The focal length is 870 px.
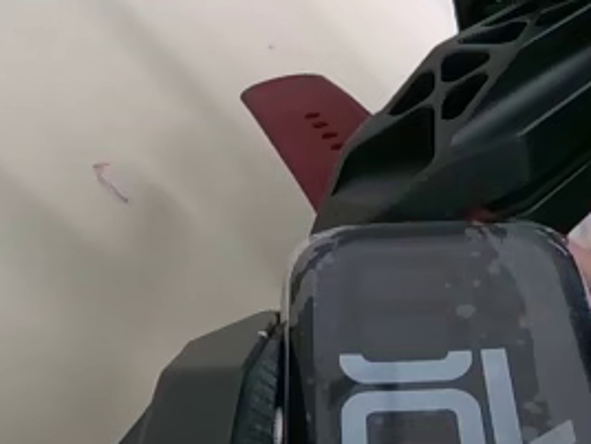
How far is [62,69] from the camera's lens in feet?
0.629

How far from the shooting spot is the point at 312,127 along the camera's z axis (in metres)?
0.165

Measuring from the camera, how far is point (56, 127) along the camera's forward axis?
180mm

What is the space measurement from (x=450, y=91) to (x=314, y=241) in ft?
0.114

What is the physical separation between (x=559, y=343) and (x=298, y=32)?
0.734 ft

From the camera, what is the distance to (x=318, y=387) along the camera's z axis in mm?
88

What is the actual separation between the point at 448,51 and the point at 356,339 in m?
0.058

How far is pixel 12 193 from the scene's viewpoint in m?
0.162

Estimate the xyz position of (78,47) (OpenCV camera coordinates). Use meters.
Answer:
(-0.048, -0.039, 0.200)

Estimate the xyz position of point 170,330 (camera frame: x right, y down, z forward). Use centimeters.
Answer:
(-2.4, 2.1, 17.3)

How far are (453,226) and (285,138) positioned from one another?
6.5cm

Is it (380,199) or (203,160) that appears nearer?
(380,199)

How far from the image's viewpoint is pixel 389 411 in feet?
0.277

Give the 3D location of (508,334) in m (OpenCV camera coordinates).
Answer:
(0.023, 0.012, 0.090)

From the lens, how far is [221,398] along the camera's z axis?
0.080 meters

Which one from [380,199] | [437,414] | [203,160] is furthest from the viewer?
[203,160]

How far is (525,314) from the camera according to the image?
0.092 metres

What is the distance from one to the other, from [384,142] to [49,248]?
7.1 cm

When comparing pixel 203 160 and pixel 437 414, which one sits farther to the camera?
pixel 203 160

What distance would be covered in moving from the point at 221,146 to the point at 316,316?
0.434 feet

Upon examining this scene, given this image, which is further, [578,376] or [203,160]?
[203,160]

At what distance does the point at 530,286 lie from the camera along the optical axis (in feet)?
0.313

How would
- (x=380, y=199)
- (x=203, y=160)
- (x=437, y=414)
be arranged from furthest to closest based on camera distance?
(x=203, y=160)
(x=380, y=199)
(x=437, y=414)
